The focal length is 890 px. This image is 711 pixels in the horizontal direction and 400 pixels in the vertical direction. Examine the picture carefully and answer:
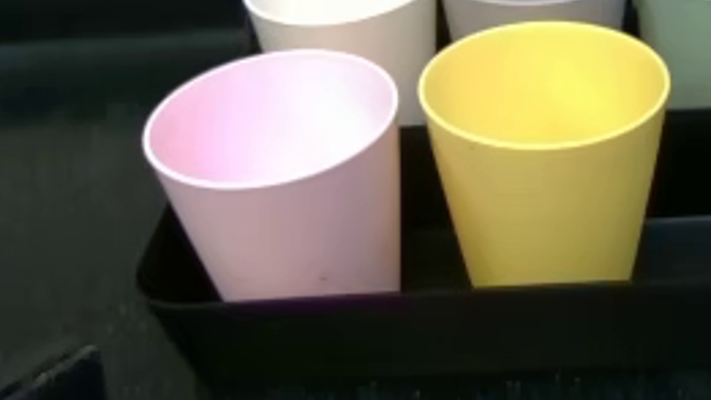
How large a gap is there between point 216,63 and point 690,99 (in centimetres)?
26.6

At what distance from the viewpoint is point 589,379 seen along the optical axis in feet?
0.91

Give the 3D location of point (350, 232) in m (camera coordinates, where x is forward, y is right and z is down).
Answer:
(0.259, -0.001, 0.009)

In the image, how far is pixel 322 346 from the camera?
0.908 ft

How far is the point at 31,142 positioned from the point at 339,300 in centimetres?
25.5

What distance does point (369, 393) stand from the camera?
292 millimetres

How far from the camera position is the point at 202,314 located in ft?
0.88

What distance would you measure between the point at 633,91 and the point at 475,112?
0.170 ft

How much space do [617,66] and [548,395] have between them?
0.11 m

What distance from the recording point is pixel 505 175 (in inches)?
9.30

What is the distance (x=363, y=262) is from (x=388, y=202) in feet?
0.06

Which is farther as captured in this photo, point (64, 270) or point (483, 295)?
point (64, 270)

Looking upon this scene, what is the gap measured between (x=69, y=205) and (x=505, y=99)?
21.1cm

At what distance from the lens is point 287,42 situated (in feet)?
1.07

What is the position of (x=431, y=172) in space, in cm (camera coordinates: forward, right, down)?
(33.1, 3.0, -1.0)

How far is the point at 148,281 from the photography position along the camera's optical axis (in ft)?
0.93

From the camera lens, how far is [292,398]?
0.30m

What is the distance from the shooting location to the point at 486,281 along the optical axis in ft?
0.90

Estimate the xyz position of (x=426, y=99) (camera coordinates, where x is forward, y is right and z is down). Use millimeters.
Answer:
(259, 22, -30)
